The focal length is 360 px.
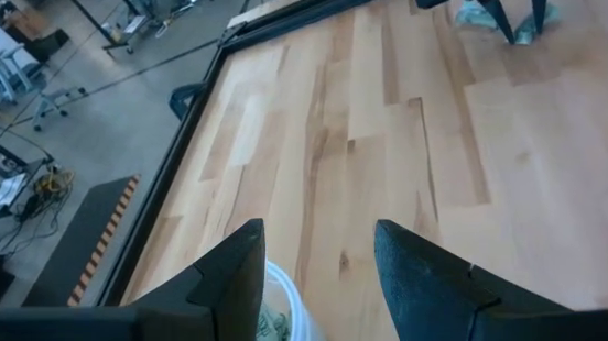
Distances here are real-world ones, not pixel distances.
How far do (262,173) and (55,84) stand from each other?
185.18 inches

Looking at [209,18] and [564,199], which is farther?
[209,18]

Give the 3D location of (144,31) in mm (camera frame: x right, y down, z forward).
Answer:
(-1932, -1689, 4228)

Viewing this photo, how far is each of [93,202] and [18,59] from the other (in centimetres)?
260.9

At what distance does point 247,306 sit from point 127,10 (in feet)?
16.69

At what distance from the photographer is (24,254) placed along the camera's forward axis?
90.80 inches

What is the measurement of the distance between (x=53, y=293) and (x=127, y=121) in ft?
5.00

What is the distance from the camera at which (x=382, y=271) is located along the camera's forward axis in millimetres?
100

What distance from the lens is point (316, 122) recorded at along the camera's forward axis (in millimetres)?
467

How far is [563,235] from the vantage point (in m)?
0.26

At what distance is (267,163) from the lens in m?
0.46

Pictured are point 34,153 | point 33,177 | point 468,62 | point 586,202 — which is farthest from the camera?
point 34,153

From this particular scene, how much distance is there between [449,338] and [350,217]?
28.6cm

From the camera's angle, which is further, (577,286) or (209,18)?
(209,18)

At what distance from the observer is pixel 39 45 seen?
3.96 m

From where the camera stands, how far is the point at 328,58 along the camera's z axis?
55.0 cm

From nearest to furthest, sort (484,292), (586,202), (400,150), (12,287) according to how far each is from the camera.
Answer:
(484,292) < (586,202) < (400,150) < (12,287)

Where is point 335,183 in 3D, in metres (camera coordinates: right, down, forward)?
(0.033, 0.014, 0.387)

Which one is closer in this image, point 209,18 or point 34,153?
point 34,153

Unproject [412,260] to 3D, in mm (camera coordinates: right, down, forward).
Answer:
(24, 20, 81)

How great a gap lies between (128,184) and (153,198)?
1.98m

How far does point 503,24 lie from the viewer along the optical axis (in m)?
0.40

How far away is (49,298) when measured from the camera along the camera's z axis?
186.4 centimetres
